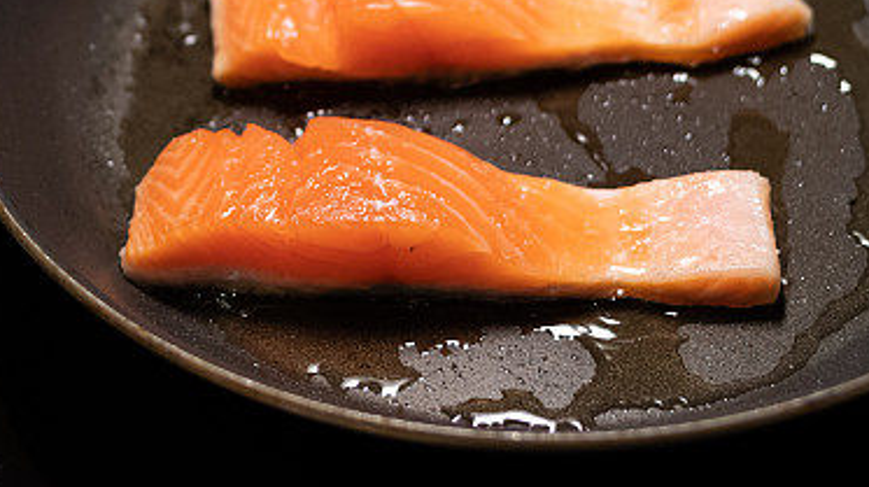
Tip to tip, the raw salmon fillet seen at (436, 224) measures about 14 centimeters.
